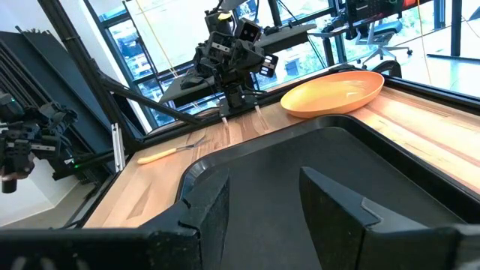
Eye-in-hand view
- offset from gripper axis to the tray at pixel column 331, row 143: Right: 14.9 centimetres / down: 11.6 centimetres
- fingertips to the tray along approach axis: 32.0 centimetres
